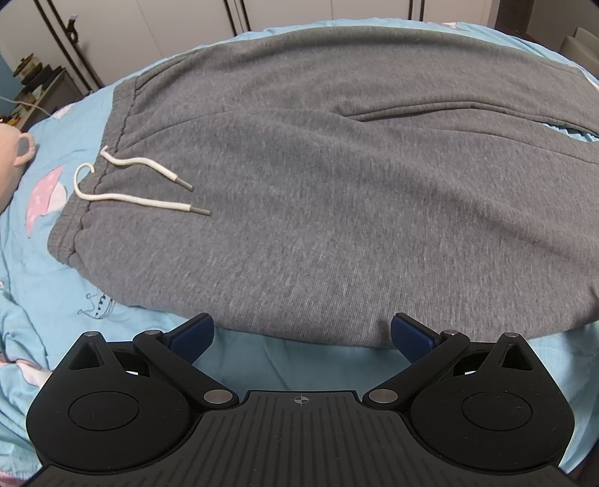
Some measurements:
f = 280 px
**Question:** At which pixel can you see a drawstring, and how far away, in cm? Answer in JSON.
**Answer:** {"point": [142, 200], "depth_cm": 25.0}

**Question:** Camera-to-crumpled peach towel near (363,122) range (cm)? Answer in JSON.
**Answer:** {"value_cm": null}

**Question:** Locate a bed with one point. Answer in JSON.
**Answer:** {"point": [112, 330]}

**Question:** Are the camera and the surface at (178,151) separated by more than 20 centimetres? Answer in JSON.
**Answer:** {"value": true}

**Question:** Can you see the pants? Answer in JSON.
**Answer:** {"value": true}

